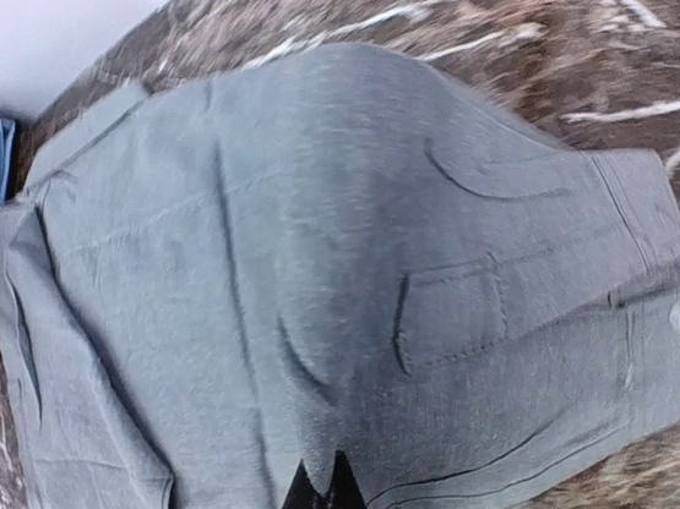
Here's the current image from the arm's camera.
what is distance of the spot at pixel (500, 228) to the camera 15.3 cm
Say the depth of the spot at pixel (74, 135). 29.6 cm
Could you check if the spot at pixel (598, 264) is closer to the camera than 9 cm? No
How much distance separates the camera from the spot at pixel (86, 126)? 29.2 cm
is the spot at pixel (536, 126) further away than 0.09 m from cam Yes
